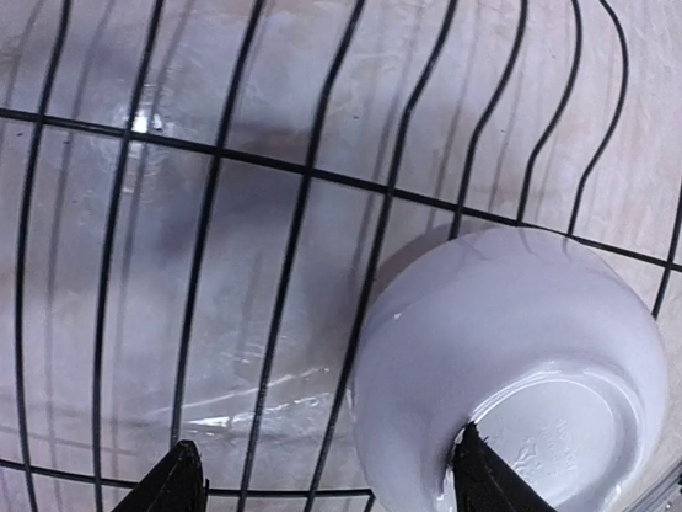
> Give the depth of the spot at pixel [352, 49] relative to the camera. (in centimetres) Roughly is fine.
It's about 14 cm away.
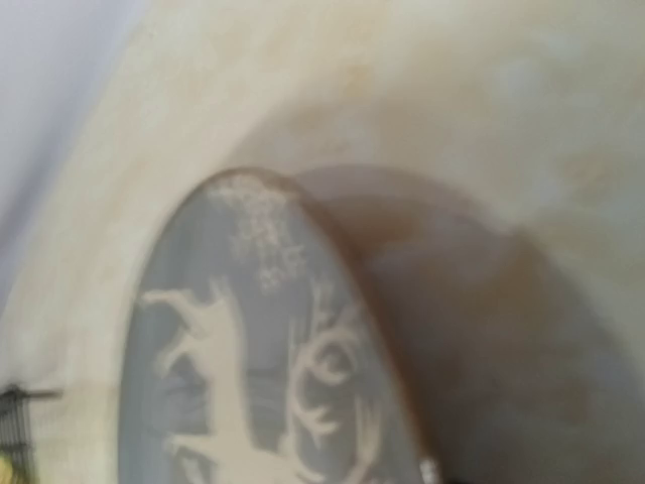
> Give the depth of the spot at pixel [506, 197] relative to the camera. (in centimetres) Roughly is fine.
It's about 11 cm away.
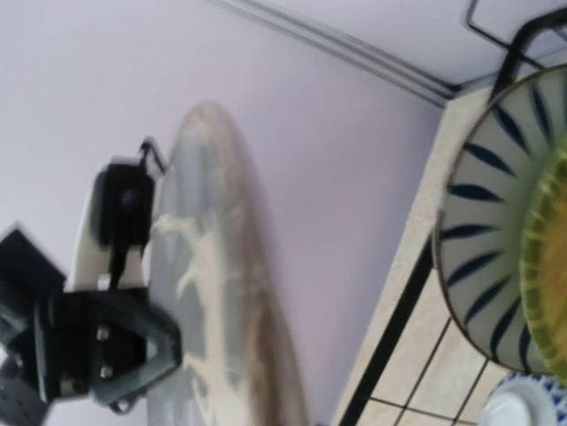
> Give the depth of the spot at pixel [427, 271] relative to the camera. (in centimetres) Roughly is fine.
It's about 32 cm away.
